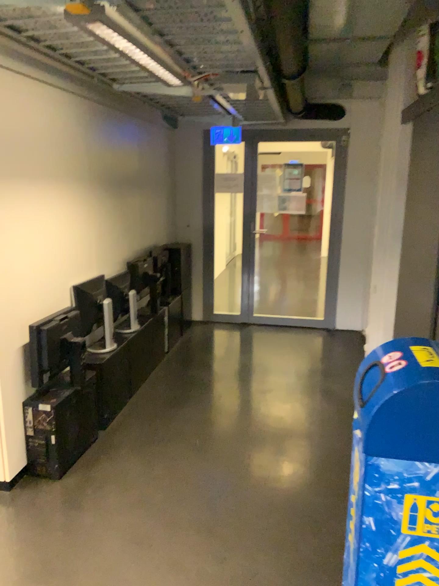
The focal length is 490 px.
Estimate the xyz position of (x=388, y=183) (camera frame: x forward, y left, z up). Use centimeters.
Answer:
(363, -126, 77)

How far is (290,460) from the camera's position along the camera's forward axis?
2.83m

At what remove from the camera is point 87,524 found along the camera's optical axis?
2287 mm

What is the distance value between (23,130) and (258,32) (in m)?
1.25

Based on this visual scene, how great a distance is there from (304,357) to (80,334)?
218 cm

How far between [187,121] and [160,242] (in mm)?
1194

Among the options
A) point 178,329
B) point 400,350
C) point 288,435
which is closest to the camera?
point 400,350

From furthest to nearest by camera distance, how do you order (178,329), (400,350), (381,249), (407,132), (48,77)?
(178,329) → (381,249) → (407,132) → (48,77) → (400,350)

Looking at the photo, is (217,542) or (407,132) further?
(407,132)

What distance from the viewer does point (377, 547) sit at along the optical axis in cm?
141

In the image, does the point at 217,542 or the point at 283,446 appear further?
the point at 283,446

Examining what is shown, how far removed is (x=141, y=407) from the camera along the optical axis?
3.45 meters

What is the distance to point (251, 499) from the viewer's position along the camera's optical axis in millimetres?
2484

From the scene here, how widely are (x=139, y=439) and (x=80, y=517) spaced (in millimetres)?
734

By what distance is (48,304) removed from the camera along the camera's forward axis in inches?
110

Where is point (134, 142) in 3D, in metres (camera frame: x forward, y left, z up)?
(4.05, 0.69, 1.19)

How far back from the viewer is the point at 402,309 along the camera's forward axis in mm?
3475

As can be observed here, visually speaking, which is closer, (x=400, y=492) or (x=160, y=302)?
(x=400, y=492)

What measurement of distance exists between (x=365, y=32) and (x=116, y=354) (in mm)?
2593

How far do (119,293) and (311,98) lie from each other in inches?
94.8

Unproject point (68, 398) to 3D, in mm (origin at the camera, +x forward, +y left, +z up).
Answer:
(2670, 818, -609)

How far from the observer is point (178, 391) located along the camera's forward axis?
3719mm

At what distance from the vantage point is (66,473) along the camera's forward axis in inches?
104
